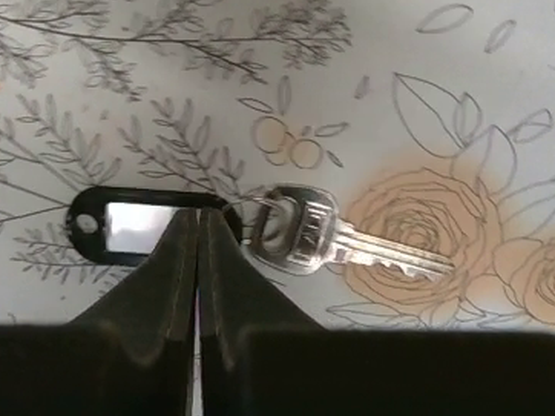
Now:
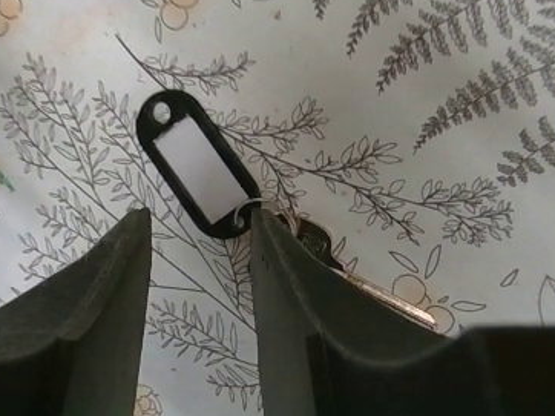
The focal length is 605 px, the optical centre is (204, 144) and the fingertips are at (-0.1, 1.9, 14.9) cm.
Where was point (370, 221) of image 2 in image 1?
[209, 74]
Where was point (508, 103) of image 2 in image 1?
out of view
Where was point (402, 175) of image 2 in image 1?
[227, 14]
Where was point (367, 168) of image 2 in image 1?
[189, 17]
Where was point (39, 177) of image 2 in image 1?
out of view
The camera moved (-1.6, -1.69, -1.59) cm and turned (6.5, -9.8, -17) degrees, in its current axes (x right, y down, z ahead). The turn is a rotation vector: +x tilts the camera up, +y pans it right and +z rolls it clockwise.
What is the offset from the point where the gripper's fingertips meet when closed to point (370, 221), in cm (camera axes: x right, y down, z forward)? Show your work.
Match in image 1: (209, 74)
Lens distortion: small
Corrected for the turn = (209, 74) rotated by (-6.5, 9.8, 17) degrees = (322, 161)
Parallax in y = 161 - 221 = -60 px
Pixels from centre = 161 - 144 = 17 px
Depth = (focal length * move down - pixels from centre * move ahead) / parallax = (605 * (-1.69) - 17 * (-1.59)) / (-60) = (-1022.45 - (-27.03)) / (-60) = -995.42 / (-60) = 16.6 cm
Right of the camera = (x - centre x) * depth / focal length = (370 - 204) * 16.6 / 605 = 4.6 cm
Down from the camera = (y - centre y) * depth / focal length = (221 - 144) * 16.6 / 605 = 2.1 cm
From the fingertips = (right, down, depth) - fingertips = (4.6, 2.1, 16.6) - (-0.1, 1.9, 14.9) = (4.7, 0.2, 1.7) cm
Is that point where the fingertips would close? maybe
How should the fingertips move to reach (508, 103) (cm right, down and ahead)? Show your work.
Match in image 1: out of view, so can't triangulate
Depth ~ 14.9 cm
Right of the camera = (x - centre x) * depth / focal length = (508 - 204) * 14.9 / 605 = 7.5 cm
Down from the camera = (y - centre y) * depth / focal length = (103 - 144) * 14.9 / 605 = -1.0 cm
From the fingertips = (right, down, depth) - fingertips = (7.5, -1.0, 14.9) - (-0.1, 1.9, 14.9) = (7.6, -2.9, 0.0) cm
Is that point where the fingertips would close? no
